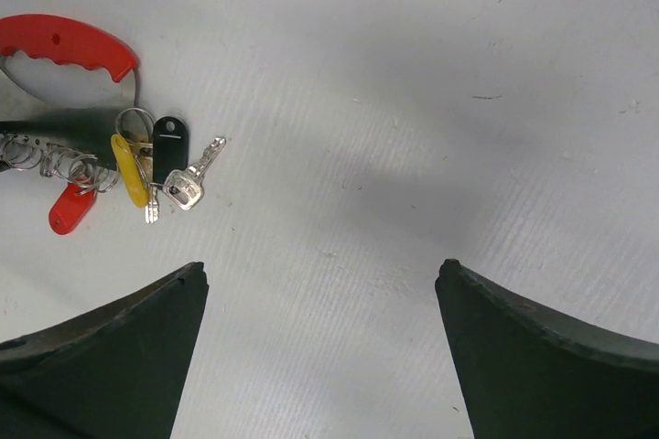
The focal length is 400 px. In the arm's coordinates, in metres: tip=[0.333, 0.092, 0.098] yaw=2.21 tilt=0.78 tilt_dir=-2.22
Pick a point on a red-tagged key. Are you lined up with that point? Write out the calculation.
Red-tagged key: at (71, 206)
Spot straight below the gripper: (362, 233)
Offset right in the picture: about -0.203 m
Offset up in the picture: about 0.013 m
Picture right, in the arm's axes = (cos(yaw), sin(yaw)) = (cos(2.21), sin(2.21)) = (-0.597, 0.803)
Picture up, in the arm's axes = (-sin(yaw), cos(yaw)) = (-0.803, -0.597)
Move = offset right * picture right + offset up * picture up = -0.203 * (-0.597, 0.803) + 0.013 * (-0.803, -0.597) = (0.111, -0.171) m
New position = tip + move = (0.333, 0.092) + (0.111, -0.171) = (0.444, -0.079) m
Length of the move = sqrt(0.111^2 + (-0.171)^2) = 0.204 m
Lined up (within 0.02 m)? 0.204 >= 0.02, so no
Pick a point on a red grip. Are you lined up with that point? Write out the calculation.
Red grip: at (53, 37)
Spot straight below the gripper: (362, 233)
Offset right in the picture: about -0.202 m
Offset up in the picture: about 0.124 m
Picture right, in the arm's axes = (cos(yaw), sin(yaw)) = (cos(2.21), sin(2.21)) = (-0.597, 0.803)
Picture up, in the arm's axes = (-sin(yaw), cos(yaw)) = (-0.803, -0.597)
Move = offset right * picture right + offset up * picture up = -0.202 * (-0.597, 0.803) + 0.124 * (-0.803, -0.597) = (0.021, -0.236) m
New position = tip + move = (0.333, 0.092) + (0.021, -0.236) = (0.354, -0.144) m
Length of the move = sqrt(0.021^2 + (-0.236)^2) = 0.237 m
Lined up (within 0.02 m)? 0.237 >= 0.02, so no
